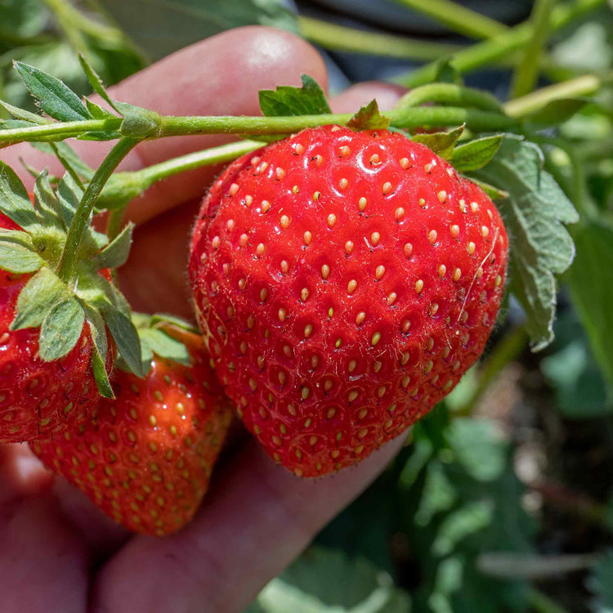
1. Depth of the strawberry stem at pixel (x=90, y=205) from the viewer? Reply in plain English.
Estimated at 115 mm.
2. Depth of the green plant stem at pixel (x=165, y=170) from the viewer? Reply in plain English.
Estimated at 133 mm.
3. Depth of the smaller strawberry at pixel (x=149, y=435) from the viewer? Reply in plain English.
Estimated at 139 mm.
